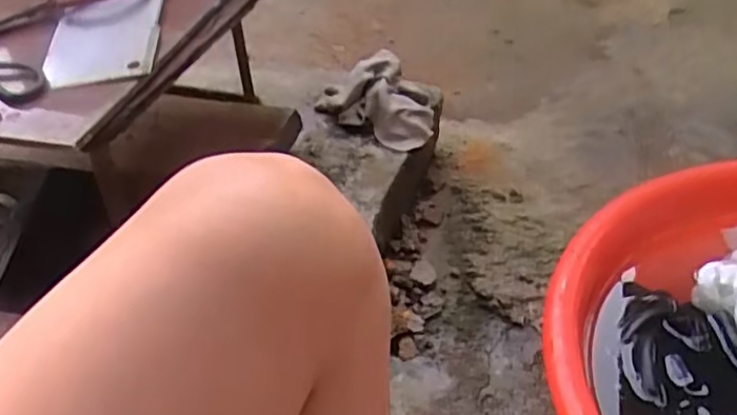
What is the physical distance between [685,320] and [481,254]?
30.2cm

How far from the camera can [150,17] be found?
1.978 feet

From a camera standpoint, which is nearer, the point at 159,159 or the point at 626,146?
the point at 159,159

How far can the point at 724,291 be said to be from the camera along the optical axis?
0.736 m

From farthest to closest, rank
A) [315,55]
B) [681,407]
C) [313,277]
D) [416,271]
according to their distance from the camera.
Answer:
1. [315,55]
2. [416,271]
3. [681,407]
4. [313,277]

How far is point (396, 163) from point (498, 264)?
205 millimetres

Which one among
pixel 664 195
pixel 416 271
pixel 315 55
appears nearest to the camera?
pixel 664 195

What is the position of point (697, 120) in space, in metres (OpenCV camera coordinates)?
(0.594, -0.157, 1.194)

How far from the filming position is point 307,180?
0.295 meters

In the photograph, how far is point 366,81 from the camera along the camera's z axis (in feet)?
3.143

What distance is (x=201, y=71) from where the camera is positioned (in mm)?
1015

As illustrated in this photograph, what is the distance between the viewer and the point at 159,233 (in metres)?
0.287

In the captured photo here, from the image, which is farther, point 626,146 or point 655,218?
point 626,146

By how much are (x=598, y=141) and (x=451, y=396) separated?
2.083ft

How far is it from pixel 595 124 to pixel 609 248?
53.0 cm

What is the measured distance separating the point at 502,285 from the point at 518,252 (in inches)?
3.49

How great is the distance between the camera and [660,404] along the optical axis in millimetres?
634

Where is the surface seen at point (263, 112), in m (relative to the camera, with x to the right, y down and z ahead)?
(-0.140, -0.127, 0.884)

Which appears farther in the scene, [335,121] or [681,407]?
[335,121]

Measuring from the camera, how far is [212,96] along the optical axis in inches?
36.08

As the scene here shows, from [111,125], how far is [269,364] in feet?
1.020

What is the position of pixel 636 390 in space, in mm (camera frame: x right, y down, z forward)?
(262, 179, 646)

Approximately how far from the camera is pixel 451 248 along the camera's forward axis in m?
0.943
